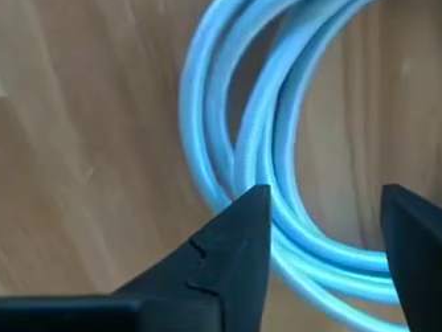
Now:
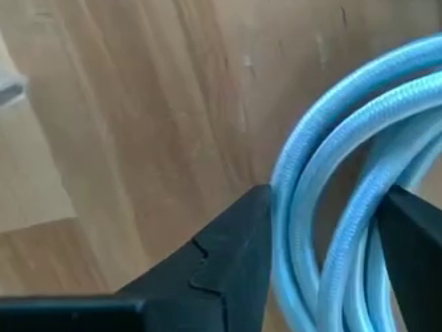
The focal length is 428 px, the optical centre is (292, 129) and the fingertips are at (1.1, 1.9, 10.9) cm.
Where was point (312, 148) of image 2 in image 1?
[227, 26]
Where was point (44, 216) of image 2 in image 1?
out of view
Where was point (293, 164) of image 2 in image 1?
[208, 44]
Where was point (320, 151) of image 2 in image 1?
[235, 30]
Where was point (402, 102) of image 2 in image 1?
out of view
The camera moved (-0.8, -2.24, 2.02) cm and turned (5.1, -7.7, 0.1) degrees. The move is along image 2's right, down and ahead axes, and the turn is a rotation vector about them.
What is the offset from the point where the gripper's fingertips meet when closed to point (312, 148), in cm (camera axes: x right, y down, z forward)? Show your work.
Match in image 1: (227, 26)
Lens distortion: small
Corrected for the turn = (227, 26) rotated by (-5.1, 7.7, -0.1) degrees = (286, 67)
Disparity in y = 67 − 148 = -81 px
Pixels from centre = 67 − 129 = -62 px
Depth = (focal length × move down − pixels from centre × move ahead) / disparity = (428 × (-2.24) − (-62) × 2.02) / (-81) = (-958.72 − (-125.24)) / (-81) = -833.48 / (-81) = 10.3 cm
Right of the camera = (x − centre x) × depth / focal length = (312 − 292) × 10.3 / 428 = 0.5 cm
Down from the camera = (y − centre y) × depth / focal length = (148 − 129) × 10.3 / 428 = 0.5 cm
Offset = (right, down, depth) − fingertips = (0.5, 0.5, 10.3) − (1.1, 1.9, 10.9) = (-0.6, -1.4, -0.6) cm
Between the fingers? maybe
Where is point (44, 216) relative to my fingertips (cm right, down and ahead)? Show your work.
Match in image 1: out of view, so can't triangulate
Estimated depth ≈ 12.0 cm
Right of the camera = (x − centre x) × depth / focal length = (44 − 292) × 12.0 / 428 = -7.0 cm
Down from the camera = (y − centre y) × depth / focal length = (216 − 129) × 12.0 / 428 = 2.4 cm
Offset = (right, down, depth) − fingertips = (-7.0, 2.4, 12.0) − (1.1, 1.9, 10.9) = (-8.1, 0.5, 1.1) cm
Between the fingers? no
